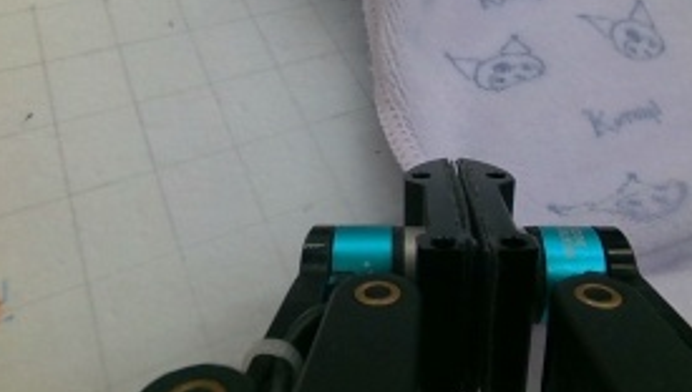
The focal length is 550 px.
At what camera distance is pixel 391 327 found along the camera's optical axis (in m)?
0.064

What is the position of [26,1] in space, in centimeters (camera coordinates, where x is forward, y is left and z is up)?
(17.2, 9.6, 5.9)

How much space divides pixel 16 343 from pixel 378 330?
0.286ft

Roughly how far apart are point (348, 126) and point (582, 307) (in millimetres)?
95

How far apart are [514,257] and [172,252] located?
82 mm

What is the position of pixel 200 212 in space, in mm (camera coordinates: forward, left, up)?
(134, 34, -4)

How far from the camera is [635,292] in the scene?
0.223ft

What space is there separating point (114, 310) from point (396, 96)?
0.249 ft

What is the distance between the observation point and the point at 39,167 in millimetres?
139

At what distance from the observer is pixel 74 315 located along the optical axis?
11.9 cm

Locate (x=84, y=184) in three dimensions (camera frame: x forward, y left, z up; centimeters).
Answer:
(13.7, 6.2, 0.3)

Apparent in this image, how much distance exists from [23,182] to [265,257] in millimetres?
61

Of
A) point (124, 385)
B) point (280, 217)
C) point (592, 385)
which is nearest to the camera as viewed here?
point (592, 385)

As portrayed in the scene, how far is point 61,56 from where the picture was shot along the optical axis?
0.525 ft

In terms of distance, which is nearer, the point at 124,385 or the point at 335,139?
the point at 124,385

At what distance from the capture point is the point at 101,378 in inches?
4.42

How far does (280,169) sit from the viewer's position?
0.464ft

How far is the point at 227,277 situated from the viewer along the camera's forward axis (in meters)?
0.125

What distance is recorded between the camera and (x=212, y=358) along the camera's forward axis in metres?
0.115

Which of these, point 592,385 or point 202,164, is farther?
point 202,164

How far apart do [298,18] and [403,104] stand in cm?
6.7

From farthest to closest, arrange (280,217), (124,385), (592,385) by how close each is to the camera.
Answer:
(280,217) → (124,385) → (592,385)

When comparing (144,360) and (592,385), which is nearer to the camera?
(592,385)
